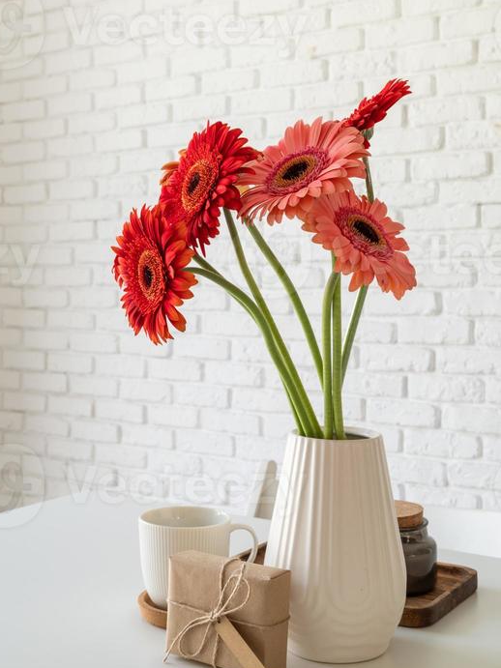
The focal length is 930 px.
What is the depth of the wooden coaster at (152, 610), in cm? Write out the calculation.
Opposite edges: (137, 600), (167, 624)
Real size: about 4.6 cm
Apparent size = sqrt((167 - 137)^2 + (624 - 600)^2) = 38 px
Depth = focal length * real size / apparent size = 930 * 4.6 / 38 = 112.6 cm
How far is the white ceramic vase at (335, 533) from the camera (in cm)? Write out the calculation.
Opposite edges: (324, 440), (341, 664)
Real size: about 24.3 cm
Apparent size = sqrt((341 - 324)^2 + (664 - 440)^2) = 225 px
Depth = focal length * real size / apparent size = 930 * 24.3 / 225 = 100.4 cm
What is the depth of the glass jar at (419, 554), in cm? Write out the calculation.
Opposite edges: (413, 503), (424, 595)
Real size: about 11.7 cm
Apparent size = sqrt((424 - 413)^2 + (595 - 503)^2) = 93 px
Depth = focal length * real size / apparent size = 930 * 11.7 / 93 = 117.0 cm
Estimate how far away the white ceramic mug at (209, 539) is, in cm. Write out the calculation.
Opposite edges: (138, 548), (257, 548)
Real size: about 14.2 cm
Apparent size = 257 - 138 = 119 px
Depth = focal length * real size / apparent size = 930 * 14.2 / 119 = 111.0 cm
